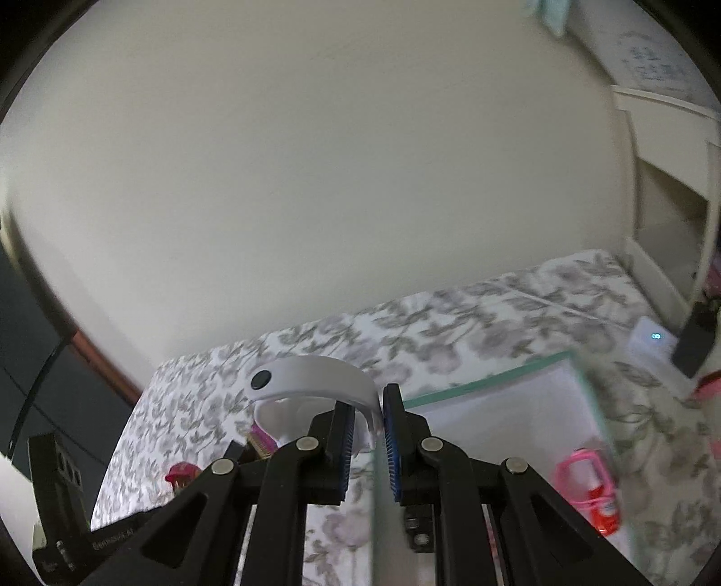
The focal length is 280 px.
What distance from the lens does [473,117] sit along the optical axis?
287 millimetres

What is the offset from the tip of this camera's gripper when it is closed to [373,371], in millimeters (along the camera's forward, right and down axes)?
(252, 10, 38)

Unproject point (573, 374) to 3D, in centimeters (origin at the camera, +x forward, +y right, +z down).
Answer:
(23.0, 22.2, 6.0)

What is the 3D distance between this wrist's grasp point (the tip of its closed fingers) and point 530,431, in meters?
0.208

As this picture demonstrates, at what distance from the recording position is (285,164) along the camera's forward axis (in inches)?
14.78

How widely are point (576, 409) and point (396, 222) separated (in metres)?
0.356

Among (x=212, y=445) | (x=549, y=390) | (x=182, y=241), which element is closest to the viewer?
(x=549, y=390)

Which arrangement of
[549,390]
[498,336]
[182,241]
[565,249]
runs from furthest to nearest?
1. [182,241]
2. [565,249]
3. [498,336]
4. [549,390]

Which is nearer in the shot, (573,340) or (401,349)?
(573,340)

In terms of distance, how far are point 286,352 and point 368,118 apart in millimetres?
421

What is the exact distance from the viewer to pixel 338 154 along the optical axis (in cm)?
35.6

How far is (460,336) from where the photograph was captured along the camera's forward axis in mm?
361

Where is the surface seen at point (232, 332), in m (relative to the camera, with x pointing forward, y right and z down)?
(0.644, -0.336, 0.039)

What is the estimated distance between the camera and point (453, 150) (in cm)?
32.4

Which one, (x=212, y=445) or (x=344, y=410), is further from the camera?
(x=212, y=445)

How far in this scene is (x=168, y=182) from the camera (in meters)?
0.407

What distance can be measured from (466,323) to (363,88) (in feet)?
1.203

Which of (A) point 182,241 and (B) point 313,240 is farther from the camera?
(A) point 182,241

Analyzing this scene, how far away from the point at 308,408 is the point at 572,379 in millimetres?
275

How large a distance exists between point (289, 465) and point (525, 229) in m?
0.448

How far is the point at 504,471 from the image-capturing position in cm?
6.4

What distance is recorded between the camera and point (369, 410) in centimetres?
10.5

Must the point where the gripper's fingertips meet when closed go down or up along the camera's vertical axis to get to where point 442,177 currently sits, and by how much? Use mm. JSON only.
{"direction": "up", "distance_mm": 238}

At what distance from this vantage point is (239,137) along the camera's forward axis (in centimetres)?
34.9

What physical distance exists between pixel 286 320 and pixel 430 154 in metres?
0.428

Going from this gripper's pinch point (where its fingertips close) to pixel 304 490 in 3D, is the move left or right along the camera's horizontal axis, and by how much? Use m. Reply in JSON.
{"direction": "left", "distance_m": 0.018}

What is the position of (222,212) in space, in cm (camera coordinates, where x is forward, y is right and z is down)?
(44.1, -26.5, -19.6)
